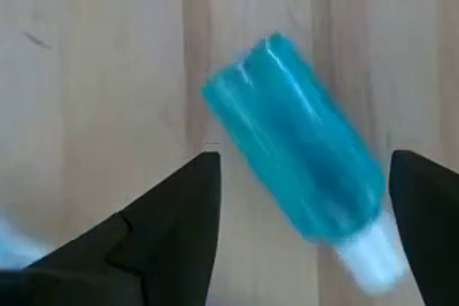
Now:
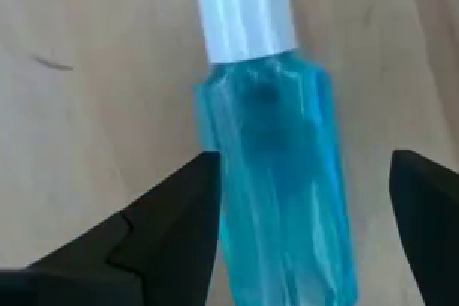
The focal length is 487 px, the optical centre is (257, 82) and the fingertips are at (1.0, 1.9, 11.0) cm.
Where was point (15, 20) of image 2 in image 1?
[21, 3]
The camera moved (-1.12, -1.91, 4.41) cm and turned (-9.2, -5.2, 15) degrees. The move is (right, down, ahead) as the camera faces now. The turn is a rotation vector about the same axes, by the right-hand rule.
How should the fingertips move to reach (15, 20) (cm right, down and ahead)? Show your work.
Match in image 1: (21, 3)
Lens distortion: small
With the camera's turn undone = (21, 3) rotated by (9.2, 5.2, -15) degrees = (45, -16)
Disparity in y = -16 - 20 = -36 px
Pixels from centre = -16 - 82 = -98 px
Depth = (focal length * move down - pixels from centre * move ahead) / disparity = (487 * (-1.91) - (-98) * 4.41) / (-36) = (-930.17 - (-432.18)) / (-36) = -497.99 / (-36) = 13.8 cm
Right of the camera = (x - centre x) * depth / focal length = (15 - 257) * 13.8 / 487 = -6.9 cm
Down from the camera = (y - centre y) * depth / focal length = (20 - 82) * 13.8 / 487 = -1.8 cm
Offset = (right, down, depth) - fingertips = (-6.9, -1.8, 13.8) - (1.0, 1.9, 11.0) = (-7.9, -3.7, 2.8) cm
Between the fingers? no
